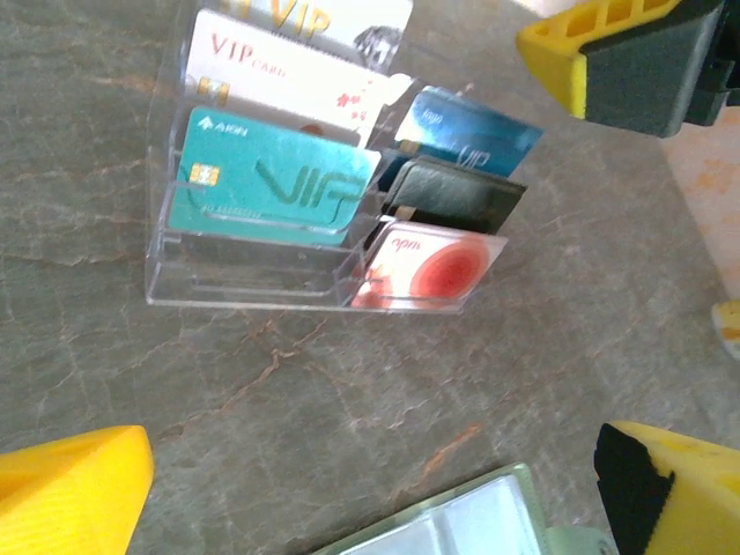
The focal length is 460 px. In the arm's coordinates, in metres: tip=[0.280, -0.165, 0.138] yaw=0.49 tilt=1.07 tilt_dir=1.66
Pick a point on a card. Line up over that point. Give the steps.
Card: pixel (268, 182)
Where the gripper would land: (197, 484)
Gap right in the image ≈ -0.004 m
Gap up in the image ≈ 0.118 m
Image right, in the arm's axes = (cos(yaw), sin(yaw)) = (cos(0.49), sin(0.49)) = (0.882, 0.471)
Image up, in the arm's axes = (-sin(yaw), cos(yaw)) = (-0.471, 0.882)
Move = gap right * image right + gap up * image up = -0.004 * (0.882, 0.471) + 0.118 * (-0.471, 0.882) = (-0.059, 0.102) m
Target = tip + move = (0.280, -0.165) + (-0.059, 0.102) = (0.221, -0.063) m
Distance to move = sqrt((-0.059)^2 + 0.102^2) = 0.118 m
Lined up before the move (within 0.02 m)? 0.118 >= 0.02, so no
